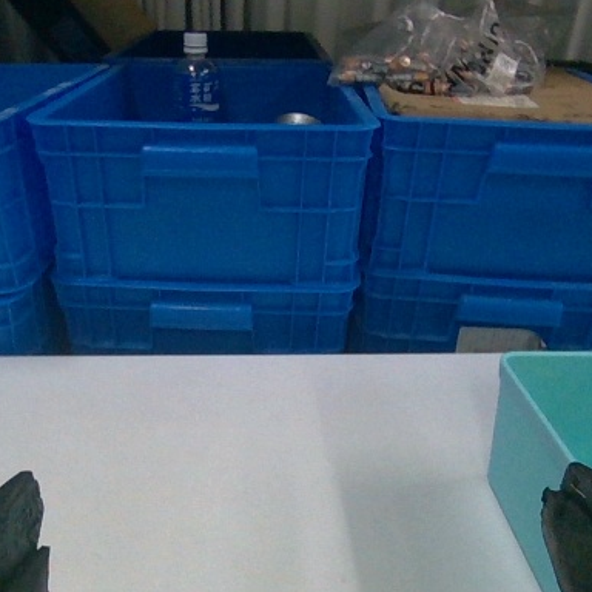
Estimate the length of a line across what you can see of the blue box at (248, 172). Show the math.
Actual span ≈ 29.1 cm
Endpoints: (46, 171), (364, 174)
Span in pixels = √((364 - 46)² + (174 - 171)²) = 318 px
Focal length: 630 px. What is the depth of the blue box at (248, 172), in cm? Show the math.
Depth = focal length · actual span / span in pixels = 630 · 29.1 / 318 = 57.7 cm
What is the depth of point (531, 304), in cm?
64.5
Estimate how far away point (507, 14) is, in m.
0.84
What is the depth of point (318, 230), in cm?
59.6
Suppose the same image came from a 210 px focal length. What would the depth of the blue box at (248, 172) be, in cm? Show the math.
Depth = focal length · actual span / span in pixels = 210 · 29.1 / 318 = 19.2 cm
